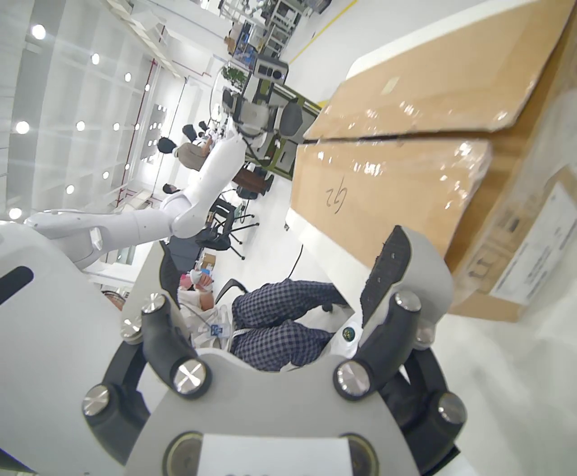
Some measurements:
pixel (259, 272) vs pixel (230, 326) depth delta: 153 cm
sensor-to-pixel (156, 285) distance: 9 cm
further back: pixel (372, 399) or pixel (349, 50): Pixel (349, 50)
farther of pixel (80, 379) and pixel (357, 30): Pixel (357, 30)
